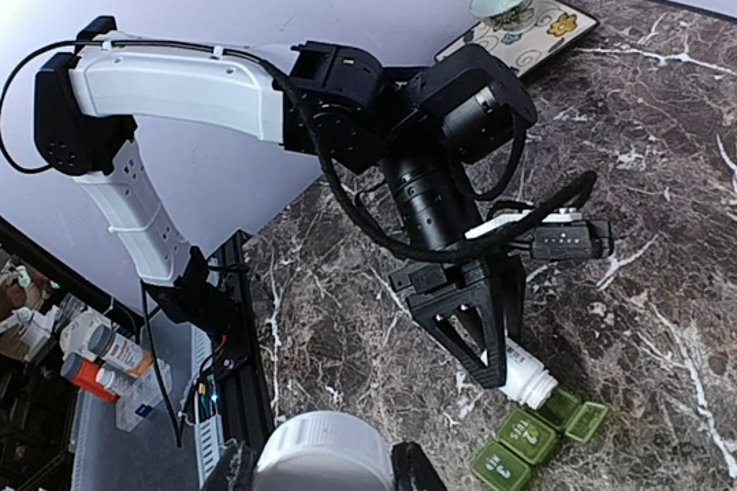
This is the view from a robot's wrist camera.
**Is the marble near (x=657, y=331) leftward or rightward of the gripper?
Options: right | left**
right

**Could you estimate how far the marble near (x=657, y=331) is from the camera?
Options: 50.4 in | 11.0 in | 23.5 in | 5.1 in**
11.0 in

